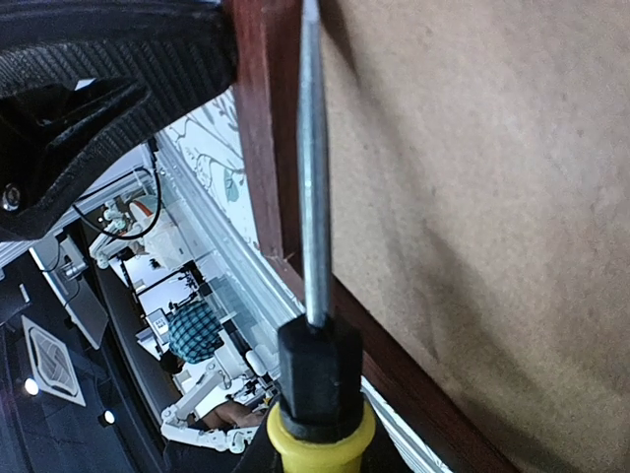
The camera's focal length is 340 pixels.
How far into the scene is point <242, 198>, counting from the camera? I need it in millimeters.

Depth: 149 mm.

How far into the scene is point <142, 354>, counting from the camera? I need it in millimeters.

Depth: 3776 mm.

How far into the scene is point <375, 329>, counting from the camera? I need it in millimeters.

Depth: 74 mm.

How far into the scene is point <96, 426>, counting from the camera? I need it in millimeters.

Depth: 3037 mm.

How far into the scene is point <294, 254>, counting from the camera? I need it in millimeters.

Depth: 80 mm.

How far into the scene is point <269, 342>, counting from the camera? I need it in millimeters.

Depth: 314 mm.

